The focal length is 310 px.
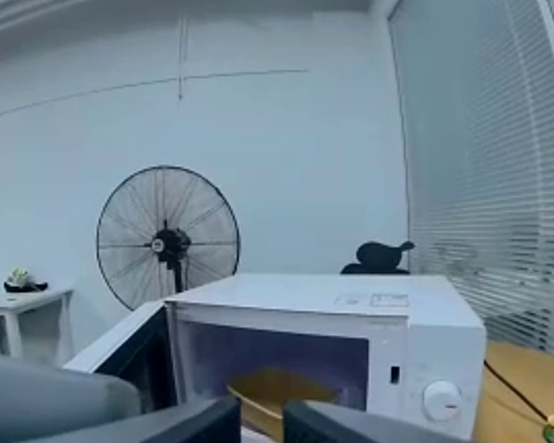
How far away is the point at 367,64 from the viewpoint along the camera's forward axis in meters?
1.927

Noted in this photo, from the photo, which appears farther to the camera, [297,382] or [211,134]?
[211,134]

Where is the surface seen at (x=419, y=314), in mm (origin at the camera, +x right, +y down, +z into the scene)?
(158, 101, 318)

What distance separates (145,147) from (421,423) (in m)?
2.037

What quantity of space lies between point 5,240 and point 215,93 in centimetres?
188.5

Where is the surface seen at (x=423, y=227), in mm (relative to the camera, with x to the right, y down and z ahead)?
(750, 26, 1519)

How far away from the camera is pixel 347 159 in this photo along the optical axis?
1866 millimetres

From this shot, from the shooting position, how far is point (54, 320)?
71.02 inches

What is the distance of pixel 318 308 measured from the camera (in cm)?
36.9

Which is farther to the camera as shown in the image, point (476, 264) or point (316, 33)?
point (316, 33)

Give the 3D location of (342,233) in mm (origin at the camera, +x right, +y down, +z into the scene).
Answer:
(393, 73, 1835)

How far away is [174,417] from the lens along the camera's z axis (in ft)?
0.279

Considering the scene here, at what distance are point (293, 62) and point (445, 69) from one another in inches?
40.53

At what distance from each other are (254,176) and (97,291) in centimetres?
129.9

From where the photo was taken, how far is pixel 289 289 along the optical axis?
0.485 metres

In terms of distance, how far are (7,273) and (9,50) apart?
70.67 inches

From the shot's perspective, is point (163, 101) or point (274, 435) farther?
point (163, 101)

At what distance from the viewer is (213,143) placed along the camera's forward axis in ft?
6.275

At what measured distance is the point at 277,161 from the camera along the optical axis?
190.0 cm

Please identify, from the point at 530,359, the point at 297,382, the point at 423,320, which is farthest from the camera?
the point at 530,359

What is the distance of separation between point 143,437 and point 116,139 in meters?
2.188

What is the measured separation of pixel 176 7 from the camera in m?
1.931

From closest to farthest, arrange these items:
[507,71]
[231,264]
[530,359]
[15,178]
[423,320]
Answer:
1. [423,320]
2. [530,359]
3. [507,71]
4. [231,264]
5. [15,178]
